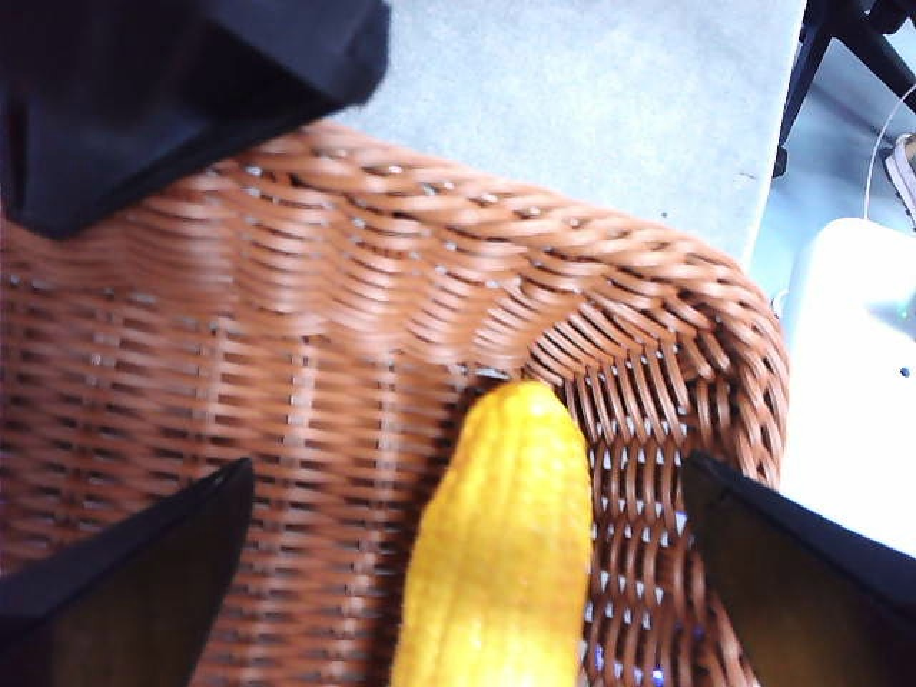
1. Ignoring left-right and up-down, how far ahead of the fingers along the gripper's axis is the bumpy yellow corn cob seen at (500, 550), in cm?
1.7 centimetres
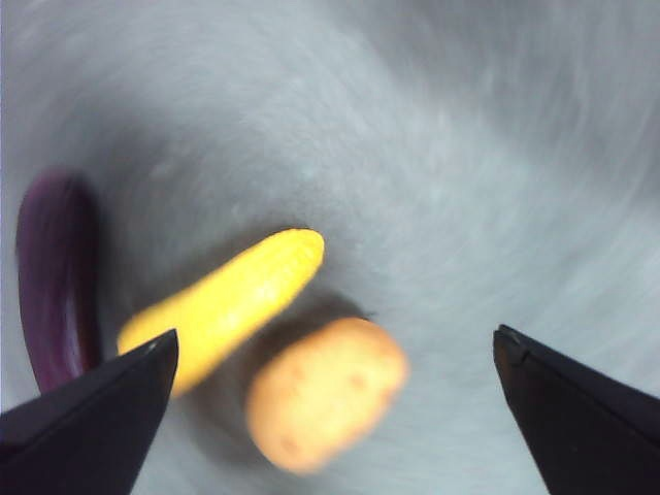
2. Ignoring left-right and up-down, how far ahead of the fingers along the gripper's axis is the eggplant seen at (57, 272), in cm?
12.9 centimetres
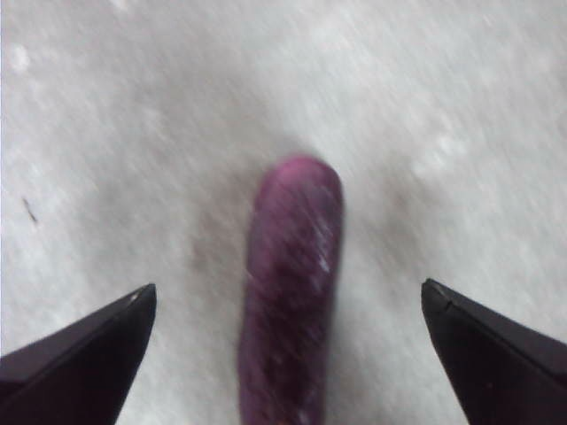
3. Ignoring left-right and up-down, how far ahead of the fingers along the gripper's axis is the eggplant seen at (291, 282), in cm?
2.6 centimetres
